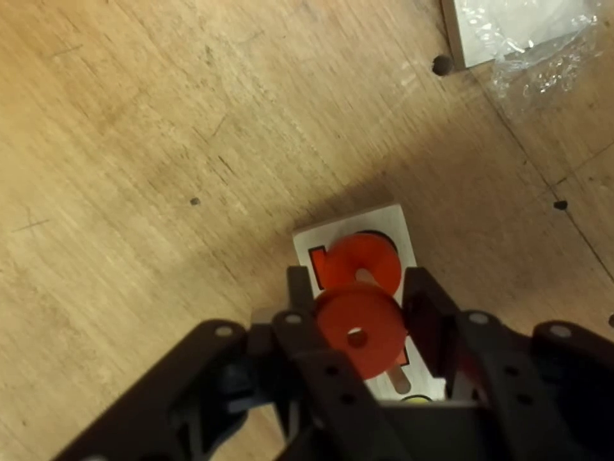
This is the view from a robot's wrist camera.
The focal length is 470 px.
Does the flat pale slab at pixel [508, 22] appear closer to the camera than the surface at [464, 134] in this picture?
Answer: yep
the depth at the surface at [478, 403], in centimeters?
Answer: about 9.9 cm
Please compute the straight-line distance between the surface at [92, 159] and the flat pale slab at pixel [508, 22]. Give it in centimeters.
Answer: about 19.3 cm
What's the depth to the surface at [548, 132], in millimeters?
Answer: about 232 mm
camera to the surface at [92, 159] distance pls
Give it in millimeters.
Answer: about 222 mm
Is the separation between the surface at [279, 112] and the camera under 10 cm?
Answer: nope
